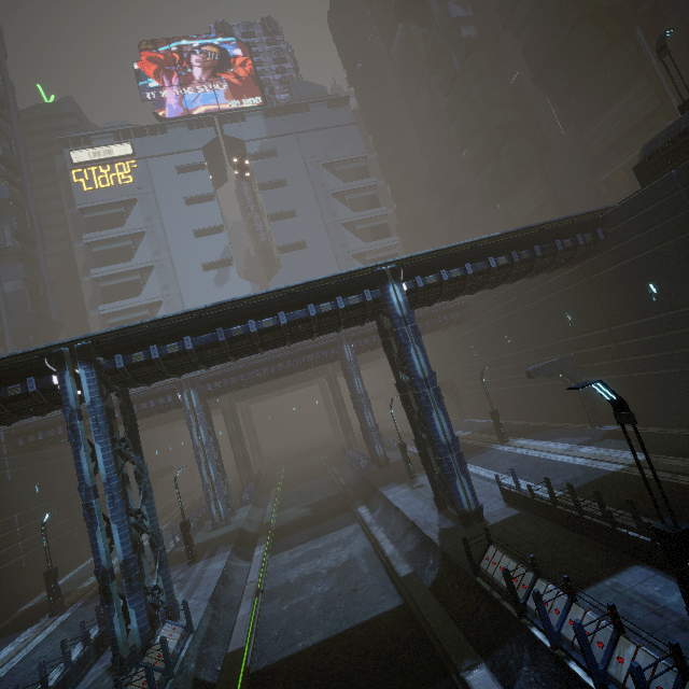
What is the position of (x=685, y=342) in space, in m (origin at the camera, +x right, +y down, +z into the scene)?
(16.40, -0.08, 16.58)

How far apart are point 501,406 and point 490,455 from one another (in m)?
10.9

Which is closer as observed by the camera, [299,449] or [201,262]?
[201,262]

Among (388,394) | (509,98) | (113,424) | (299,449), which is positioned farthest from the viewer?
(388,394)

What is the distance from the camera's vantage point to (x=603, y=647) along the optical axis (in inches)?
276

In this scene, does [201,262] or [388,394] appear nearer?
[201,262]

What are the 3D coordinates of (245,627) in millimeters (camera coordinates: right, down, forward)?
(-3793, 10882, 13266)

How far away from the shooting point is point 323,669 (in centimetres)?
1096

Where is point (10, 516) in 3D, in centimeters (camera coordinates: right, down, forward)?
(-2368, 1216, 2441)

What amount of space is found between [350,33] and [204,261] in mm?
55048

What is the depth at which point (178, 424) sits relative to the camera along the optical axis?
55.5m

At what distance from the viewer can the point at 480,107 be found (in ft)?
132

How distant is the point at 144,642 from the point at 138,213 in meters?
60.0

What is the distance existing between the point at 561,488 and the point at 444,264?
11.6 meters

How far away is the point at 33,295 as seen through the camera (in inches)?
1880

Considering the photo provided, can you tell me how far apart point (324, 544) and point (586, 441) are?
54.5 feet

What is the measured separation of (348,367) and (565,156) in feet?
103

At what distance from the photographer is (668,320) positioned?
1702 centimetres

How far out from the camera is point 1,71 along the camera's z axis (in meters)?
55.6

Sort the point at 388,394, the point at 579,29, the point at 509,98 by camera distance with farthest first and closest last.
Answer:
1. the point at 388,394
2. the point at 509,98
3. the point at 579,29

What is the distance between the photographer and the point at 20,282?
46875 mm

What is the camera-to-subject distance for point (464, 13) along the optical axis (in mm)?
40781
